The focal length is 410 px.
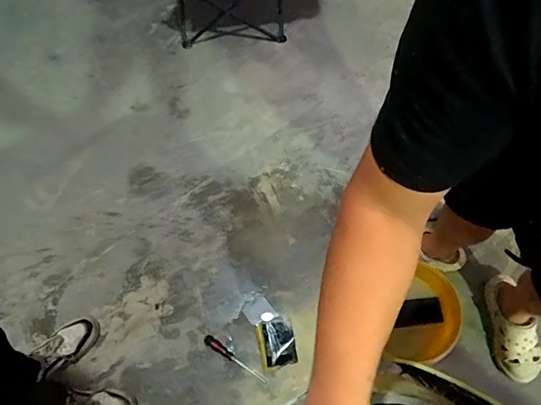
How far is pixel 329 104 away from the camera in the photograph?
1.52 m

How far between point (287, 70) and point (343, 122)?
0.31 metres

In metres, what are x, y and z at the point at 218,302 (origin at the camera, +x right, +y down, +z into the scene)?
(-0.161, 0.312, 1.281)

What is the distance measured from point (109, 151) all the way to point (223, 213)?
0.48 m

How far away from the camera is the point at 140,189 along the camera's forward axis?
1427mm

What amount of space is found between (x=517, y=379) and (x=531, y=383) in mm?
67

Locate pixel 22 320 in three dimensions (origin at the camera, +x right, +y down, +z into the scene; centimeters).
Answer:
(-76.9, 36.7, 127.8)

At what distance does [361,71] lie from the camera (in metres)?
1.58

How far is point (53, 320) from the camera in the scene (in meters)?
1.27

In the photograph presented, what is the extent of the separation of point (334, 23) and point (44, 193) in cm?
128.0

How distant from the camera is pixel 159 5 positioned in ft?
5.60

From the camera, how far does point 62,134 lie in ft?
4.71

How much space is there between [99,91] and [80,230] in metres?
0.57

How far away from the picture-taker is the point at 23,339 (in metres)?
1.26

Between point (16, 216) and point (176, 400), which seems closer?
point (176, 400)

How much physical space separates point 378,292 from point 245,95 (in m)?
1.26

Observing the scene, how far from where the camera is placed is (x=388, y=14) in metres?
1.72

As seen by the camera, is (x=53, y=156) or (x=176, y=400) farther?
(x=53, y=156)

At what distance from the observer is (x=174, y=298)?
1.30 m

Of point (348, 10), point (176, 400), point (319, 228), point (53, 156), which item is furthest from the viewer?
point (348, 10)

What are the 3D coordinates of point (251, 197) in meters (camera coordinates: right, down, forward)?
(-0.063, -0.017, 1.403)

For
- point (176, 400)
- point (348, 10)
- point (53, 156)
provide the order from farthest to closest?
point (348, 10)
point (53, 156)
point (176, 400)

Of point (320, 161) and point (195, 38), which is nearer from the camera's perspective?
point (320, 161)
